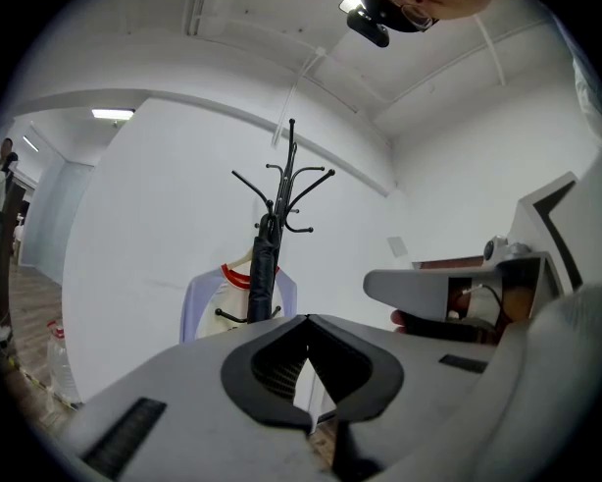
Query: Pick the farther one: the spot at pixel <428, 132> or the spot at pixel <199, 135>. Format: JSON
Result: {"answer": "spot at pixel <428, 132>"}
Query: For my depth test, please say which of the spot at pixel <209, 249> and the spot at pixel <298, 167> is the farther object. Format: JSON
Result: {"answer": "spot at pixel <298, 167>"}
Query: What's the depth of the spot at pixel <431, 249> in this frame, in centimetres? Format: JSON
Result: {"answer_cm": 109.9}
